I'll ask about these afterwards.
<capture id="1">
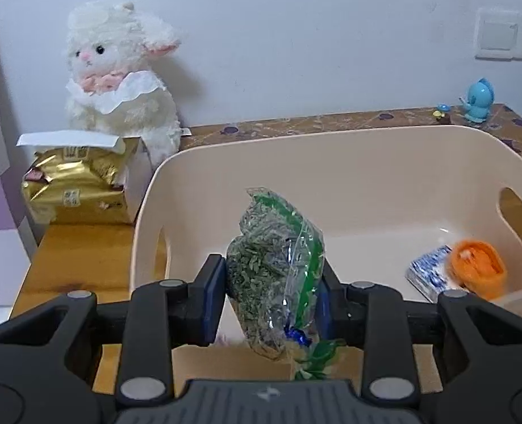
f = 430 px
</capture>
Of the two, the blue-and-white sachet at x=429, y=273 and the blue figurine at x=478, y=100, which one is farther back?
blue figurine
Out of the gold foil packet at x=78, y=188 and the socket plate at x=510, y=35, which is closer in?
gold foil packet
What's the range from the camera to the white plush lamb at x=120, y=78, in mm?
493
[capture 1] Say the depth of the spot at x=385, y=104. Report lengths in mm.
677
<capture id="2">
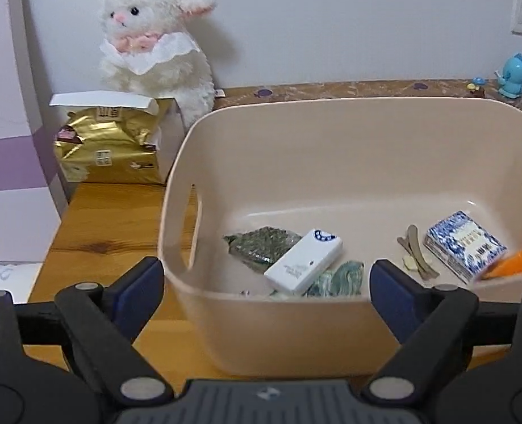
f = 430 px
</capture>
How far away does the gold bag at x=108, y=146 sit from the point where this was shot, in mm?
462
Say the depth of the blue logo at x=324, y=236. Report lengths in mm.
342
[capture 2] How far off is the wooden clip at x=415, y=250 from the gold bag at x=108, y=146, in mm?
348
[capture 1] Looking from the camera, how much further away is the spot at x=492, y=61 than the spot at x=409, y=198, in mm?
245
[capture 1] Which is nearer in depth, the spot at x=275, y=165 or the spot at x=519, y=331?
spot at x=519, y=331
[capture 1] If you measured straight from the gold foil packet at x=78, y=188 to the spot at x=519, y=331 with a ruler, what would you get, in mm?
458
